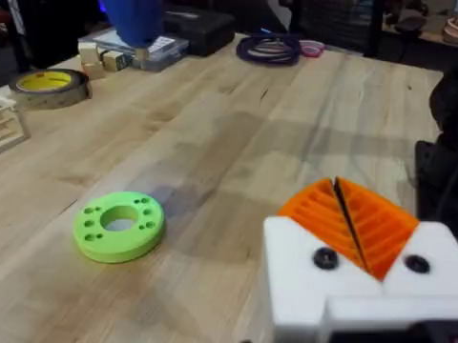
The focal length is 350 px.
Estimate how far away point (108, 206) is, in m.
0.369
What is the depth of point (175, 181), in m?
0.440
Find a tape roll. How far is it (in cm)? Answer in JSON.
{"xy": [50, 89], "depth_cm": 58.2}
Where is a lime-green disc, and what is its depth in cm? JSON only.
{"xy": [112, 247], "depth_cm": 32.9}
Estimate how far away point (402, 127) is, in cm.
60.6
